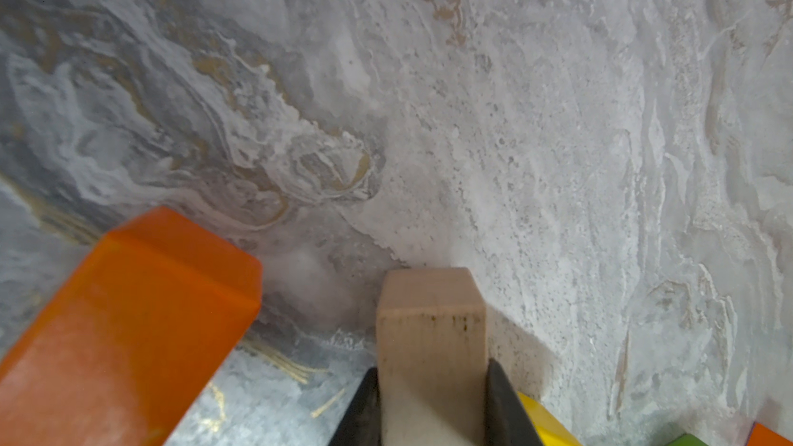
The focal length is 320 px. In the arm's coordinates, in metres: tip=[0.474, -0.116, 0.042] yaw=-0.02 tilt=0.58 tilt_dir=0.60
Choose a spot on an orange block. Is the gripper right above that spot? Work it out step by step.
Orange block: at (94, 386)
Spot straight below the gripper: (432, 376)
Gap right in the picture ≈ -0.070 m
Gap up in the picture ≈ 0.024 m, after correcting for the viewing angle (in raw pixels, the point is below the landing spot)
Picture right, in the arm's axes = (cos(yaw), sin(yaw)) = (cos(-0.02), sin(-0.02)) = (1.000, -0.020)
Picture up, in the arm's axes = (-sin(yaw), cos(yaw)) = (0.020, 1.000)
Move = gap right * picture right + gap up * picture up = -0.070 * (1.000, -0.020) + 0.024 * (0.020, 1.000) = (-0.070, 0.025) m
Target = tip + move = (0.474, -0.116) + (-0.070, 0.025) = (0.404, -0.091) m
Distance to move = sqrt((-0.070)^2 + 0.025^2) = 0.074 m
Lined up (within 0.02 m)? 0.074 >= 0.02, so no
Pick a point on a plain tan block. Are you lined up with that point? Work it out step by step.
Plain tan block: at (433, 342)
Spot straight below the gripper: (432, 376)
Gap right in the picture ≈ -0.006 m
Gap up in the picture ≈ 0.019 m
Picture right, in the arm's axes = (cos(yaw), sin(yaw)) = (cos(-0.02), sin(-0.02)) = (1.000, -0.020)
Picture up, in the arm's axes = (-sin(yaw), cos(yaw)) = (0.020, 1.000)
Move = gap right * picture right + gap up * picture up = -0.006 * (1.000, -0.020) + 0.019 * (0.020, 1.000) = (-0.006, 0.019) m
Target = tip + move = (0.474, -0.116) + (-0.006, 0.019) = (0.468, -0.097) m
Distance to move = sqrt((-0.006)^2 + 0.019^2) = 0.01992 m
Lined up (within 0.02 m)? 0.01992 < 0.02, so yes
